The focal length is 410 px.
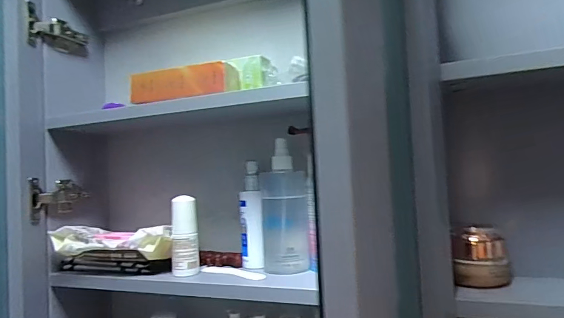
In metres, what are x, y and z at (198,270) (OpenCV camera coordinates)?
(-0.116, 0.155, 0.576)

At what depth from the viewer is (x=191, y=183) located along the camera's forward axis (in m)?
0.828

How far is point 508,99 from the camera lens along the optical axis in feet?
1.578

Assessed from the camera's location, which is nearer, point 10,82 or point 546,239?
point 546,239

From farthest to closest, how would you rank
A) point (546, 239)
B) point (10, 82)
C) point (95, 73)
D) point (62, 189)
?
1. point (95, 73)
2. point (62, 189)
3. point (10, 82)
4. point (546, 239)

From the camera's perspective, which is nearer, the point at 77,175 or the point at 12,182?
the point at 12,182

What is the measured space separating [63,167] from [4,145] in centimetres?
9.8

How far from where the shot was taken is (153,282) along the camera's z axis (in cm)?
55.3

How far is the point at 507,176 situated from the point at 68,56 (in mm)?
676

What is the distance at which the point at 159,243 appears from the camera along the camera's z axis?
0.564 meters

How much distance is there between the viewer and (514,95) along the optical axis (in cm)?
47.8

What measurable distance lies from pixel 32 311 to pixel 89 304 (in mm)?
117

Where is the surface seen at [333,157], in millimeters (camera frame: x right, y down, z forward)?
(25, -1, 200)

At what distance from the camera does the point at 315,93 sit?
8.10 inches

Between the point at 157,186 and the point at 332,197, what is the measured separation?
66.4 centimetres

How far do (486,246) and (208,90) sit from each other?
37.8cm

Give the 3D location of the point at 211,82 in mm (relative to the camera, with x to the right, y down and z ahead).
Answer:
(-91, -99, 533)

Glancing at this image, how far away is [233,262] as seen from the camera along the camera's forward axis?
0.602m

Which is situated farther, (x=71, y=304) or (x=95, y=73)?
(x=95, y=73)

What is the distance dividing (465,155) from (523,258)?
0.431 ft

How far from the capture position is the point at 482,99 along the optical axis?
492mm

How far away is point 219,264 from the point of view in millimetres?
606

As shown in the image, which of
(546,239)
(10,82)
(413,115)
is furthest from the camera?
(10,82)
